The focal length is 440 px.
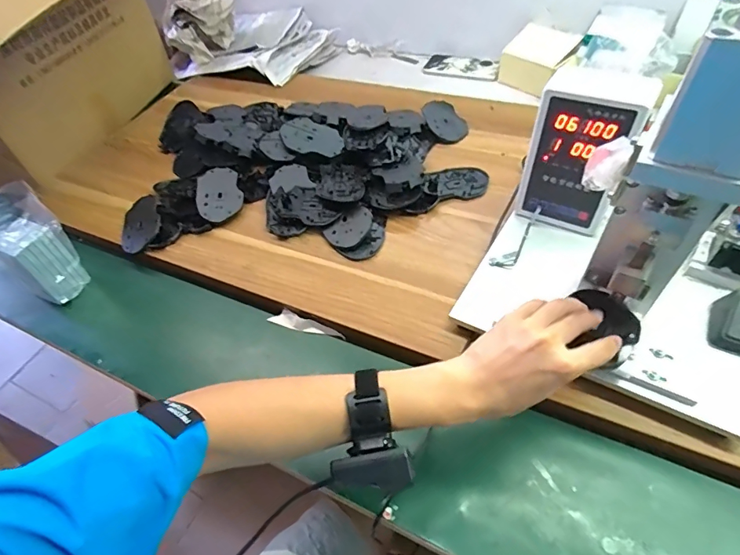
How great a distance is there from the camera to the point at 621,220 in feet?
1.375

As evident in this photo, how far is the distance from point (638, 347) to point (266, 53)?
95.2 centimetres

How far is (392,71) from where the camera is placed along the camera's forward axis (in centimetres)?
112.9

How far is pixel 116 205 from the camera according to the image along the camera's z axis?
73.2 cm

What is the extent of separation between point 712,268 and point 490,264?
243 mm

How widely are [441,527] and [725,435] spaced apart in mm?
285

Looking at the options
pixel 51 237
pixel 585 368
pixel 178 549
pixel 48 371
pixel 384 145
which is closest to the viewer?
pixel 585 368

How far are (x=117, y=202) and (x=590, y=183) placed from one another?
706 mm

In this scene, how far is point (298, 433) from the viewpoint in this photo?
0.366 meters

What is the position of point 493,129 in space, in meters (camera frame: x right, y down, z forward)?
(0.224, -0.269, 0.838)

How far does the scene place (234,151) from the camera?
77.2cm

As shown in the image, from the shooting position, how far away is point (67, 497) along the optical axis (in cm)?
24.9

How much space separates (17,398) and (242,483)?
0.879 m

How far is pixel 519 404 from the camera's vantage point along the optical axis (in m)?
0.380

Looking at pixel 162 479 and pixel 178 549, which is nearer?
pixel 162 479

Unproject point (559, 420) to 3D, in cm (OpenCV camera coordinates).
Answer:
(20.8, 15.9, 48.8)

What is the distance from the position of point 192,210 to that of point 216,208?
0.037 meters

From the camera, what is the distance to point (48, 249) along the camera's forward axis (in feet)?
1.978

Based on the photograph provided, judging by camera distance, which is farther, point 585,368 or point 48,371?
point 48,371

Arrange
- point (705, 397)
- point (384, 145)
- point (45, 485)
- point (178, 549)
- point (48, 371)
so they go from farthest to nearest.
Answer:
point (48, 371)
point (178, 549)
point (384, 145)
point (705, 397)
point (45, 485)

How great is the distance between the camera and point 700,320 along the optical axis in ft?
1.643

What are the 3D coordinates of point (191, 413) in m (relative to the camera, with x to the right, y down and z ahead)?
(-0.147, 0.111, 0.345)

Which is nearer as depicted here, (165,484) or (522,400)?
(165,484)
